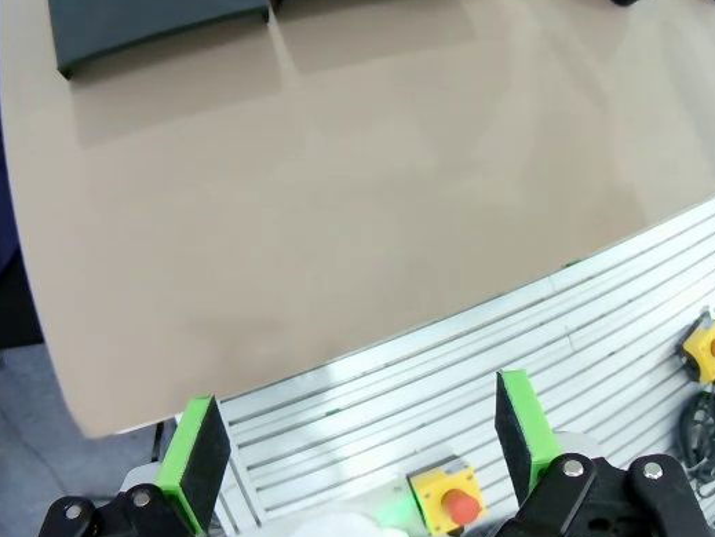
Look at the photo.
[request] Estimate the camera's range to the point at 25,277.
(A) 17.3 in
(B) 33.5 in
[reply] B
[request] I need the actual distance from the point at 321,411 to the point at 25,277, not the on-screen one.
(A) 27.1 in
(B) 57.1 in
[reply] A
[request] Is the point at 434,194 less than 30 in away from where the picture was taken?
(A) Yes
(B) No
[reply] A
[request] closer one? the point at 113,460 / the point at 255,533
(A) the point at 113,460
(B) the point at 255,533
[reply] B
